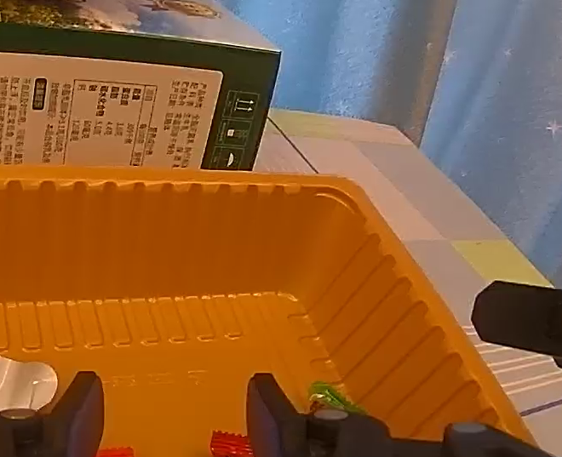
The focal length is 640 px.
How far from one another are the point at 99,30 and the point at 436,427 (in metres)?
0.257

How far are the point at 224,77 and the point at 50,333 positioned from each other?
0.560 feet

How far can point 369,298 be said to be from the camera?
32.4cm

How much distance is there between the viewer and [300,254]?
1.167 feet

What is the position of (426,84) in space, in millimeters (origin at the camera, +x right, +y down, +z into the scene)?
(161, -155, 671)

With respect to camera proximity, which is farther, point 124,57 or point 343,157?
point 343,157

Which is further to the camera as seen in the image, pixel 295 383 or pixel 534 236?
pixel 534 236

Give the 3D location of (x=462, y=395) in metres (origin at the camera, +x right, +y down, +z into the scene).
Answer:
(0.083, 0.073, 0.270)

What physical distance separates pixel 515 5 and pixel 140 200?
0.618 m

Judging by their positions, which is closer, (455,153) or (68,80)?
(68,80)

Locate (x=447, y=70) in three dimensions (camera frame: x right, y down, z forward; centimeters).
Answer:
(20.6, -18.9, 73.8)

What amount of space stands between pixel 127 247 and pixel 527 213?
66.3 cm

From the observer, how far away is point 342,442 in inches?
3.80

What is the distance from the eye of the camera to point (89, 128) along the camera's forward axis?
0.335 meters

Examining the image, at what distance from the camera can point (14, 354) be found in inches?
10.53

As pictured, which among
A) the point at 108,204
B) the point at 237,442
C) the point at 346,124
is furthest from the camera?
the point at 346,124

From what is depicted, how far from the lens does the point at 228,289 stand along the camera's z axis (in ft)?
1.140

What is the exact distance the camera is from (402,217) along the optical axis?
20.45 inches

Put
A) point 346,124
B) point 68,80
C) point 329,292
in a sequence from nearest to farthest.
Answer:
point 68,80, point 329,292, point 346,124

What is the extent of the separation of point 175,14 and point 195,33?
38mm

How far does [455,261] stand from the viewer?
486 mm

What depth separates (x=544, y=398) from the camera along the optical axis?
374mm

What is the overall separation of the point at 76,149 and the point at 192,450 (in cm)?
17.7
